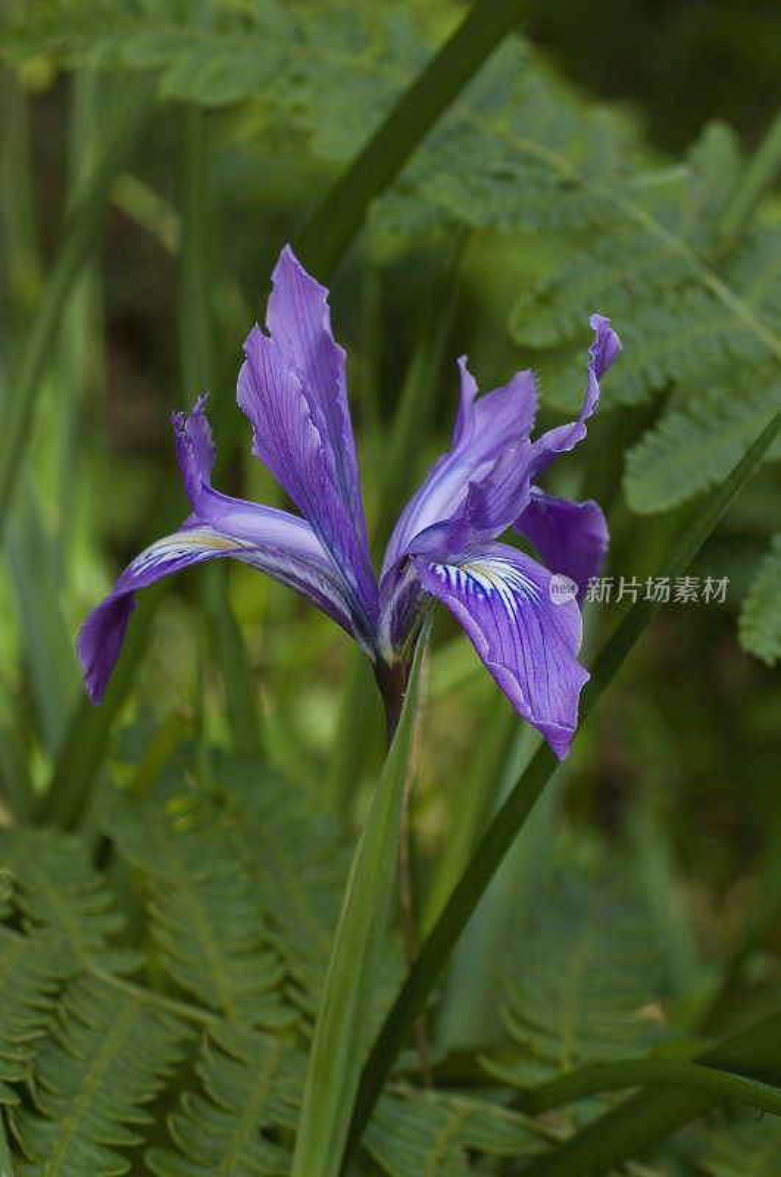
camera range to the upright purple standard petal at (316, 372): 27.3 cm
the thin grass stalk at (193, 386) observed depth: 40.9 cm
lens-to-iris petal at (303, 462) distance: 26.7 cm
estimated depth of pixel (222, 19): 39.0 cm
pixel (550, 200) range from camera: 38.1 cm
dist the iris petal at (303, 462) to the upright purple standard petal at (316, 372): 1.5 cm
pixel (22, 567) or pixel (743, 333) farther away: pixel (22, 567)
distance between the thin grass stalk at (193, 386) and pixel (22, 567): 6.8 cm
